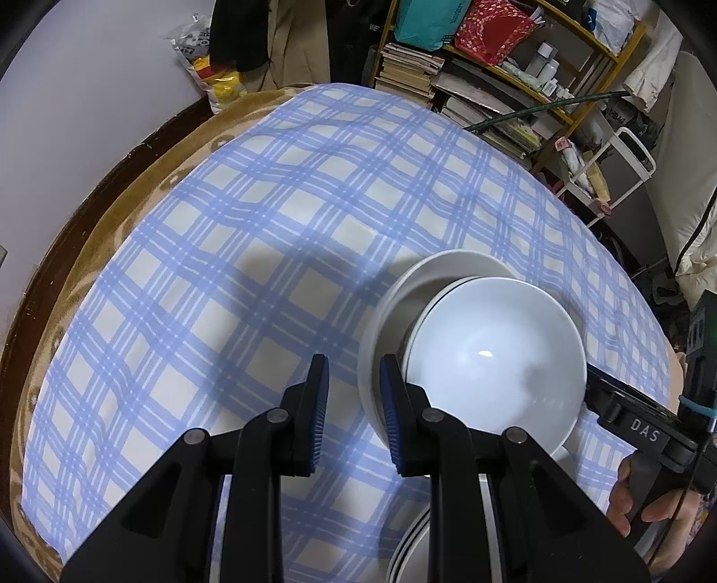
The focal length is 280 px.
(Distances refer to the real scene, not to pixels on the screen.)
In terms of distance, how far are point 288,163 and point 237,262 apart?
0.116m

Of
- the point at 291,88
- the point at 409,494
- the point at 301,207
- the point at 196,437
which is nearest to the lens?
the point at 196,437

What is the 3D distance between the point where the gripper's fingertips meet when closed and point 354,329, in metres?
0.059

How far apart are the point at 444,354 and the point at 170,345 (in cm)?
18.5

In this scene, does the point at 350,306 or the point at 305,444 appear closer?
the point at 305,444

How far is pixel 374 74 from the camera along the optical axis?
2.357 feet

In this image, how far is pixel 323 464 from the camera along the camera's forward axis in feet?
0.505

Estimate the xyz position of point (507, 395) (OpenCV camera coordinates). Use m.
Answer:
(0.094, 0.064, 0.144)

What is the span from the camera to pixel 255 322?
0.181 meters

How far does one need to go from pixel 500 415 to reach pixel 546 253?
0.706ft

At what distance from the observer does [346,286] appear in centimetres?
19.9

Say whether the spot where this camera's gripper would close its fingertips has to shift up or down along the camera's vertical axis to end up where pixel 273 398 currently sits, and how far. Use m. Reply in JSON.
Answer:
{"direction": "down", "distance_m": 0.034}

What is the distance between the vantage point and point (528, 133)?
0.709 meters

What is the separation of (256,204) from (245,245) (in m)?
0.042

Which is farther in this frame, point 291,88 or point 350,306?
point 291,88

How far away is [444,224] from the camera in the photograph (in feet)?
0.792

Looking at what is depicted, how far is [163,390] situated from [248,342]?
0.076m

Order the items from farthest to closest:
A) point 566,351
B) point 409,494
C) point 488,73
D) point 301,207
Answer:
point 488,73
point 301,207
point 409,494
point 566,351

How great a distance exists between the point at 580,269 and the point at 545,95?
75.5 centimetres

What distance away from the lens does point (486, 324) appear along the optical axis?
5.83 inches

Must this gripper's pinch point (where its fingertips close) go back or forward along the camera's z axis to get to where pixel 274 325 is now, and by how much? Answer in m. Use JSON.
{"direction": "forward", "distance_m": 0.052}

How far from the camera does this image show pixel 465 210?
0.259m

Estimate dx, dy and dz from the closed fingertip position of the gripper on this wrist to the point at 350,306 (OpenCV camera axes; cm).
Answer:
(-0.3, -2.4, 6.4)

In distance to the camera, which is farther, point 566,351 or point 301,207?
point 301,207

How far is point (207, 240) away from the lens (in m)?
0.202

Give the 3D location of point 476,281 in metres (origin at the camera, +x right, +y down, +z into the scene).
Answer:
(0.066, -0.006, 0.140)

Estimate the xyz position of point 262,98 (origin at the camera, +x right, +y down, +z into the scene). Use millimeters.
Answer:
(-139, -289, 324)
